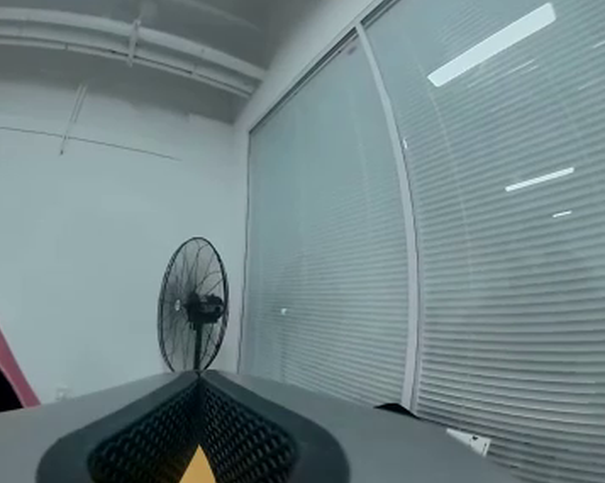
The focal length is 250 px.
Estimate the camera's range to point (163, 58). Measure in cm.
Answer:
I'd estimate 136.8 cm.
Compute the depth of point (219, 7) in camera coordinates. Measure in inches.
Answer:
I'd estimate 61.9 in.
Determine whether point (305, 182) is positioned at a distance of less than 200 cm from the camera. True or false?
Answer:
true
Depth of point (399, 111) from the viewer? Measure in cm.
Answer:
The camera is 94.0 cm from point (399, 111).
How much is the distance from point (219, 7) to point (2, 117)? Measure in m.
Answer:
My estimate is 1.876 m.
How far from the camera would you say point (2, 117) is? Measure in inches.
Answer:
Looks like 33.4 in.
